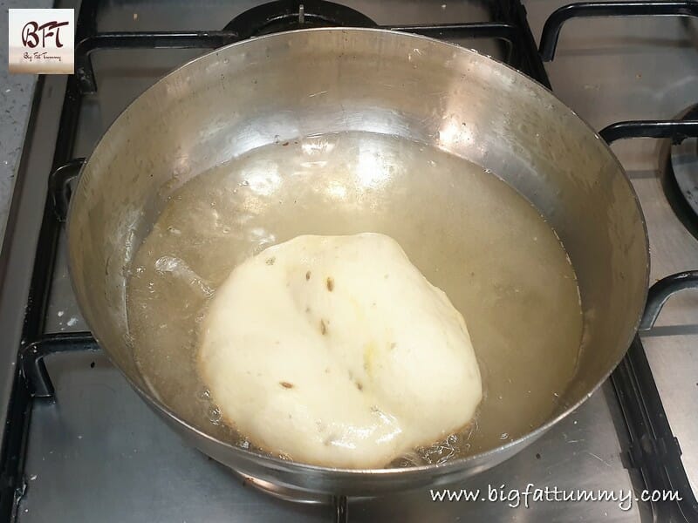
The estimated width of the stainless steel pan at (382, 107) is 24.4 centimetres.
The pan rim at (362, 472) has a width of 22.0 centimetres.
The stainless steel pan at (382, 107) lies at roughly 57.9 centimetres from the camera.
